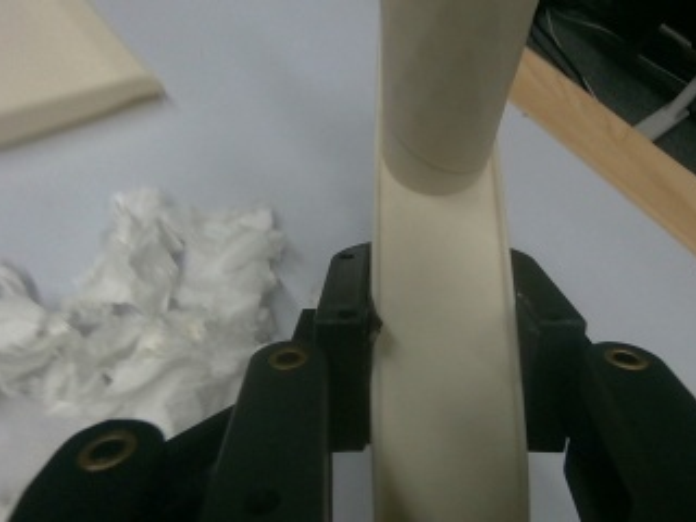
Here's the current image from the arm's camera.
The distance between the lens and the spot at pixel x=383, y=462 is 3.0 in.
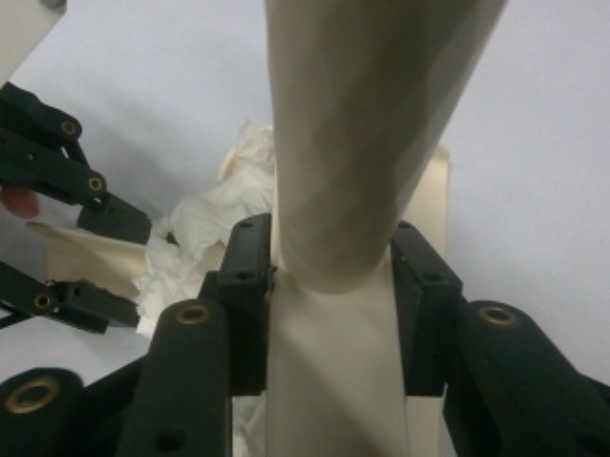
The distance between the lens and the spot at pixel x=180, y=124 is 8.9 in.
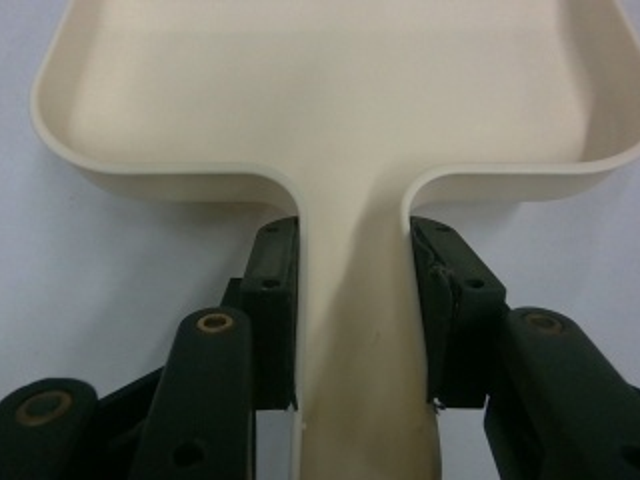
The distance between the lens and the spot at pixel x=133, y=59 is 5.2 in.
